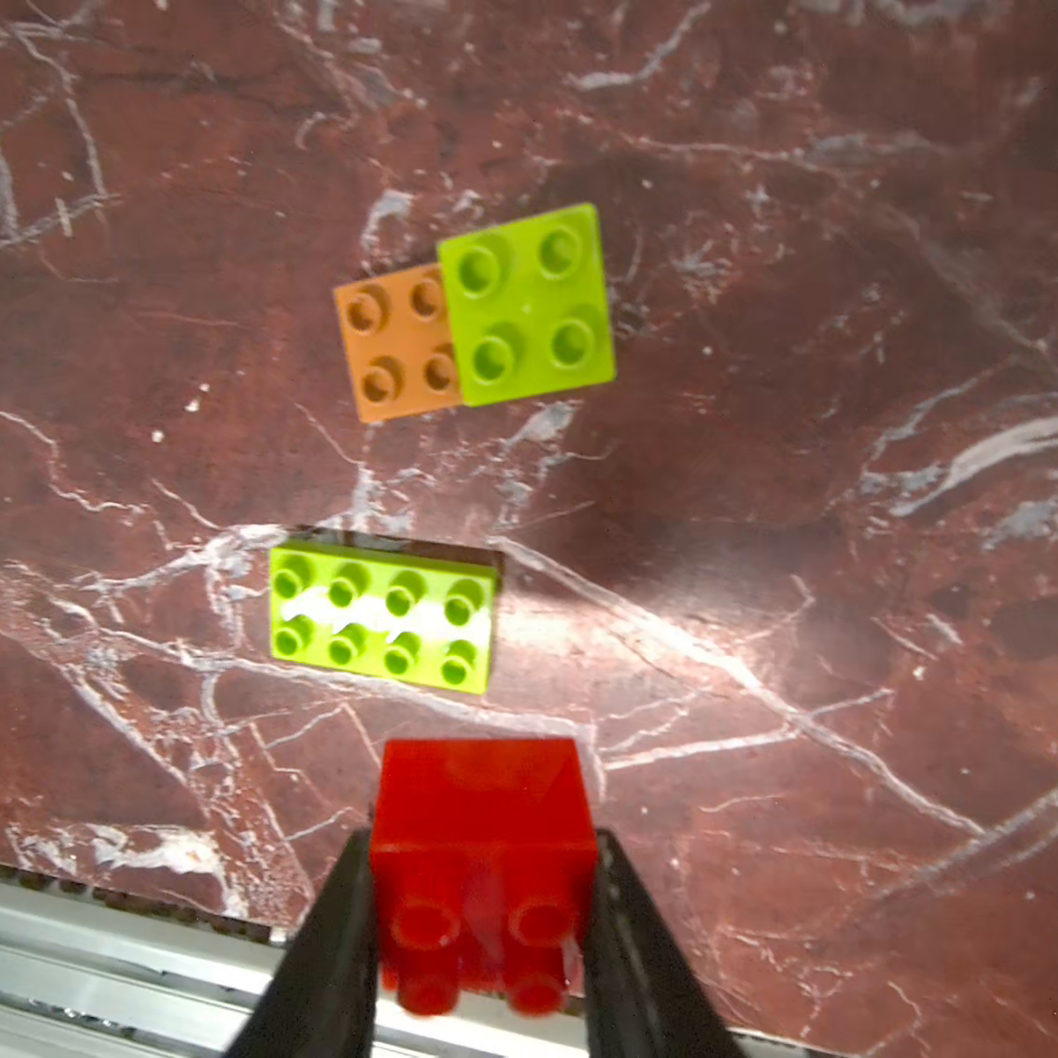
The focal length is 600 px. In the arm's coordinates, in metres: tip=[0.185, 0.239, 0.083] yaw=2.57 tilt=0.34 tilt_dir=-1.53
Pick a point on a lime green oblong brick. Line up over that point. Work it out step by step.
Lime green oblong brick: at (384, 615)
Where the gripper would land: (481, 858)
Gap right in the image ≈ -0.039 m
Gap up in the image ≈ 0.013 m
Image right, in the arm's axes = (cos(yaw), sin(yaw)) = (cos(2.57), sin(2.57)) = (-0.841, 0.541)
Image up, in the arm's axes = (-sin(yaw), cos(yaw)) = (-0.541, -0.841)
Move = gap right * image right + gap up * image up = -0.039 * (-0.841, 0.541) + 0.013 * (-0.541, -0.841) = (0.026, -0.032) m
New position = tip + move = (0.185, 0.239) + (0.026, -0.032) = (0.211, 0.207) m
Distance to move = sqrt(0.026^2 + (-0.032)^2) = 0.041 m
Lined up already (within 0.02 m)? 0.041 >= 0.02, so no
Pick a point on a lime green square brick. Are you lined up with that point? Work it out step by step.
Lime green square brick: at (525, 304)
Where the gripper would land: (481, 858)
Gap right in the image ≈ -0.001 m
Gap up in the image ≈ 0.084 m
Image right, in the arm's axes = (cos(yaw), sin(yaw)) = (cos(2.57), sin(2.57)) = (-0.841, 0.541)
Image up, in the arm's axes = (-sin(yaw), cos(yaw)) = (-0.541, -0.841)
Move = gap right * image right + gap up * image up = -0.001 * (-0.841, 0.541) + 0.084 * (-0.541, -0.841) = (-0.045, -0.071) m
New position = tip + move = (0.185, 0.239) + (-0.045, -0.071) = (0.140, 0.168) m
Distance to move = sqrt((-0.045)^2 + (-0.071)^2) = 0.084 m
Lined up (within 0.02 m)? 0.084 >= 0.02, so no
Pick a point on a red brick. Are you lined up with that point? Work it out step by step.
Red brick: at (484, 808)
Where the gripper would land: (481, 858)
Gap right in the image ≈ 0.002 m
Gap up in the image ≈ 0.013 m
Image right, in the arm's axes = (cos(yaw), sin(yaw)) = (cos(2.57), sin(2.57)) = (-0.841, 0.541)
Image up, in the arm's axes = (-sin(yaw), cos(yaw)) = (-0.541, -0.841)
Move = gap right * image right + gap up * image up = 0.002 * (-0.841, 0.541) + 0.013 * (-0.541, -0.841) = (-0.009, -0.010) m
New position = tip + move = (0.185, 0.239) + (-0.009, -0.010) = (0.176, 0.229) m
Distance to move = sqrt((-0.009)^2 + (-0.010)^2) = 0.013 m
Lined up (within 0.02 m)? 0.013 < 0.02, so yes
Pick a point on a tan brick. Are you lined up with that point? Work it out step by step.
Tan brick: at (393, 344)
Where the gripper would land: (481, 858)
Gap right in the image ≈ -0.036 m
Gap up in the image ≈ 0.079 m
Image right, in the arm's axes = (cos(yaw), sin(yaw)) = (cos(2.57), sin(2.57)) = (-0.841, 0.541)
Image up, in the arm's axes = (-sin(yaw), cos(yaw)) = (-0.541, -0.841)
Move = gap right * image right + gap up * image up = -0.036 * (-0.841, 0.541) + 0.079 * (-0.541, -0.841) = (-0.012, -0.086) m
New position = tip + move = (0.185, 0.239) + (-0.012, -0.086) = (0.173, 0.153) m
Distance to move = sqrt((-0.012)^2 + (-0.086)^2) = 0.087 m
Lined up (within 0.02 m)? 0.087 >= 0.02, so no
